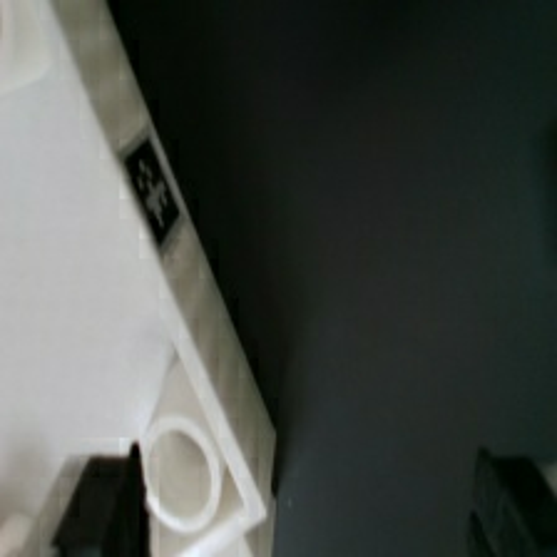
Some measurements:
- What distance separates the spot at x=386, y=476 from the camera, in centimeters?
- 18 centimeters.
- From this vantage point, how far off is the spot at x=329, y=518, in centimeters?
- 19 centimeters.
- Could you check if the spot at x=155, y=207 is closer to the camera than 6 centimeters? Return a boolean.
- False
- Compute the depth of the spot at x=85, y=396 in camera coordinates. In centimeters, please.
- 18 centimeters.
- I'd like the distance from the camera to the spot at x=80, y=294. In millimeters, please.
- 167 millimeters.
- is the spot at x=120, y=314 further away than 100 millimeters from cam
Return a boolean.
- True
